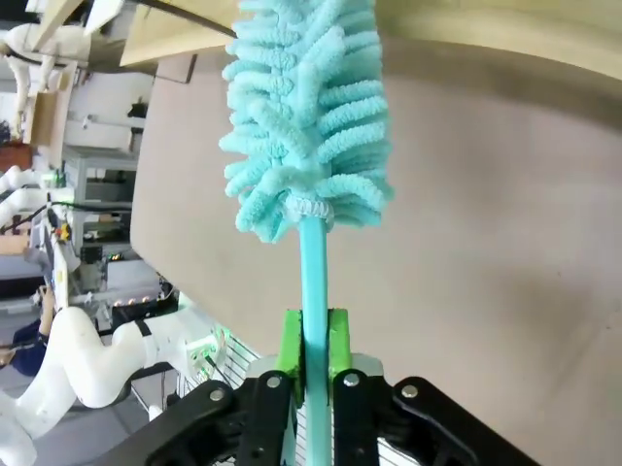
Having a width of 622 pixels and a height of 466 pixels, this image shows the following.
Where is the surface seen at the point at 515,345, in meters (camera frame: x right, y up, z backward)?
(0.216, -0.112, -0.314)

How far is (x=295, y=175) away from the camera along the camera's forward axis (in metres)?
0.13

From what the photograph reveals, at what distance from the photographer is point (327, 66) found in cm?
12.6

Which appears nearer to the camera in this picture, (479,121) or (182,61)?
(479,121)

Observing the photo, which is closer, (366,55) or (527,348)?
(366,55)

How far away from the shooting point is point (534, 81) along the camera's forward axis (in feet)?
0.93

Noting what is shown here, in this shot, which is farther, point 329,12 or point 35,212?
point 35,212

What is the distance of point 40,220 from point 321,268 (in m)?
3.07

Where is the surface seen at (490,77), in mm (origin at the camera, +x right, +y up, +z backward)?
(192, 173, -312)

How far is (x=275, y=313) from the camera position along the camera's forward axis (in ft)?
1.74

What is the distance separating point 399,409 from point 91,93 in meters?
3.39

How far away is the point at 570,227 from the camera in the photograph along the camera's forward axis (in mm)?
275

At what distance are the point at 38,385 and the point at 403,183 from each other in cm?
85.2

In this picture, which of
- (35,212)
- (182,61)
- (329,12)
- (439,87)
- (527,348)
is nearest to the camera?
(329,12)

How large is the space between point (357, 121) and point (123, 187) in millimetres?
2434

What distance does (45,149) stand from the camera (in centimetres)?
176.9

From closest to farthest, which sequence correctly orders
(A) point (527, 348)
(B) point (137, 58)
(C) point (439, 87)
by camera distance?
(A) point (527, 348) < (C) point (439, 87) < (B) point (137, 58)

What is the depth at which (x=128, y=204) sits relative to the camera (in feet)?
6.61

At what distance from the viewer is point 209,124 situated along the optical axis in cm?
61.3

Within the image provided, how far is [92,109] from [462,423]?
10.975 feet

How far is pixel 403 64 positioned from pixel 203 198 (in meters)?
0.43

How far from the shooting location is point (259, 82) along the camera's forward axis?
0.13 meters

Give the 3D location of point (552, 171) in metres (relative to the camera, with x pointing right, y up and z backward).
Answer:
(0.238, 0.067, -0.283)
